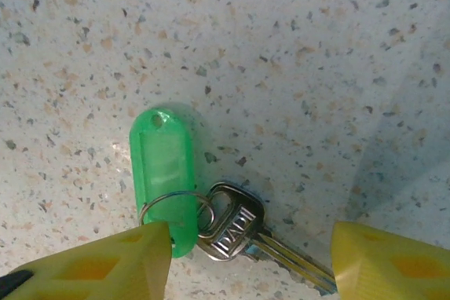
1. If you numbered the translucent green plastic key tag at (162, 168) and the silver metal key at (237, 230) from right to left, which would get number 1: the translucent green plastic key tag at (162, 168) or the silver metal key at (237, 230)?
The silver metal key
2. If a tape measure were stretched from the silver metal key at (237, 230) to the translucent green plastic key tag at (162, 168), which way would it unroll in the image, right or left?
Left
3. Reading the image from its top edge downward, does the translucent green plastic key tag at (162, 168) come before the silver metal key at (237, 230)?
Yes
